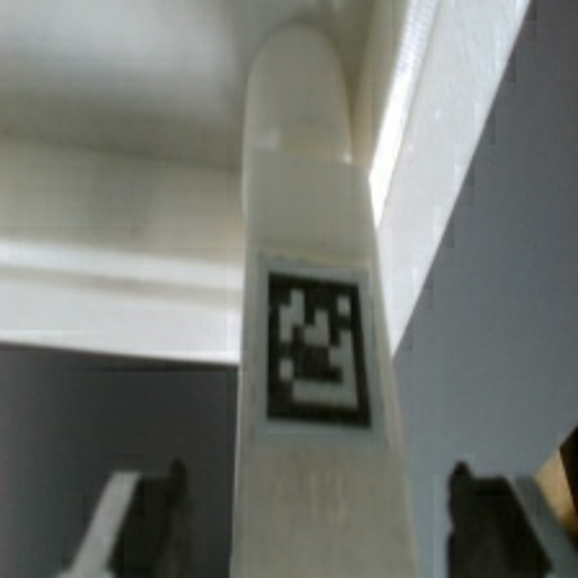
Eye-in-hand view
Estimate how far the point at 52,70 lies from the leg @ 316,285 in the physical scene.
approx. 9.7 cm
Determine whether the leg @ 316,285 is located at a distance greater than 20 cm from the camera. (Y/N)
N
From the camera's viewpoint, is the point at 58,354 closer in than the point at 300,501? (Y/N)
N
